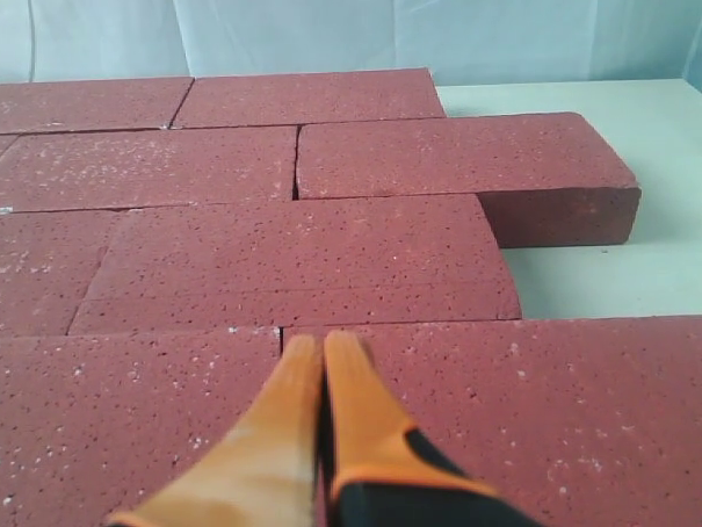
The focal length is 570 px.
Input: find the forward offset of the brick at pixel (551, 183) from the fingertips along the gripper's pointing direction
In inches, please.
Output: 10.9 in forward.
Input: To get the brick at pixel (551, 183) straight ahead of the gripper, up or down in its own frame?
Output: Move down.
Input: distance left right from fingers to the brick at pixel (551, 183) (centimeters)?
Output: Looks like 15.7 cm to the right.
